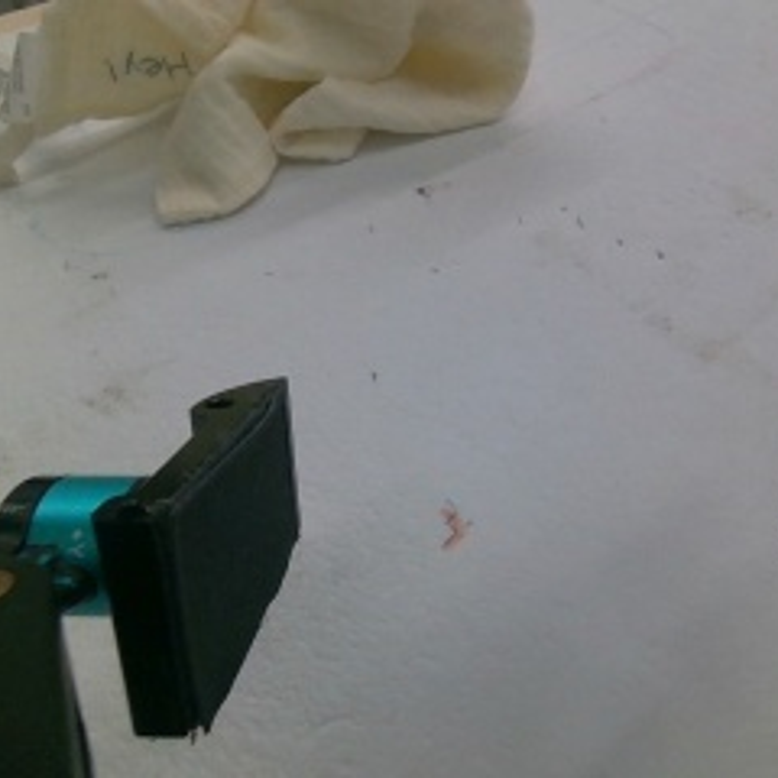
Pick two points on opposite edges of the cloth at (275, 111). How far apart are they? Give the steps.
True span ≈ 17.5 cm
Edges: (34, 111), (504, 111)
Span in the image = 504 - 34 = 470 px
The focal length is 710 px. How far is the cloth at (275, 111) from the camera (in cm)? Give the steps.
Distance from the camera = focal length · true span / span in the image = 710 · 17.5 / 470 = 26.4 cm
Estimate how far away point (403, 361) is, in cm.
20.9
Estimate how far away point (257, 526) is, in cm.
8.9
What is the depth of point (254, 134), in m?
0.25
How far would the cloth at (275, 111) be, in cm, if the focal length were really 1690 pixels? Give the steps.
Distance from the camera = focal length · true span / span in the image = 1690 · 17.5 / 470 = 62.9 cm
